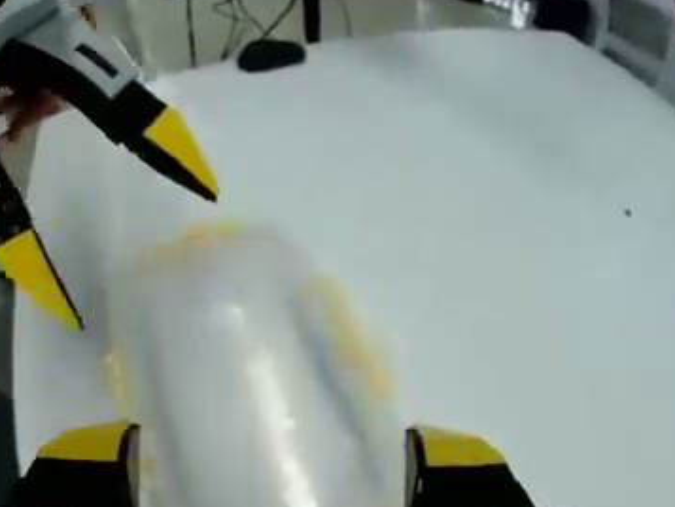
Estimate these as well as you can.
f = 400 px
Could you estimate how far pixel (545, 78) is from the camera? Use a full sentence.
Along the camera's viewing axis, pixel (545, 78) is 0.577 m out.
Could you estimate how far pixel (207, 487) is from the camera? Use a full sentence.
Along the camera's viewing axis, pixel (207, 487) is 0.185 m out.
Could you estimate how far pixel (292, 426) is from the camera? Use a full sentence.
Along the camera's viewing axis, pixel (292, 426) is 0.214 m out.
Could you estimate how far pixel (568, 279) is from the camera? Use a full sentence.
Along the camera's viewing axis, pixel (568, 279) is 0.295 m out.
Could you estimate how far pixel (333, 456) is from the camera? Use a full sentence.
Along the camera's viewing axis, pixel (333, 456) is 0.204 m out.
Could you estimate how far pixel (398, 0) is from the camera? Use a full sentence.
Along the camera's viewing axis, pixel (398, 0) is 3.371 m out.
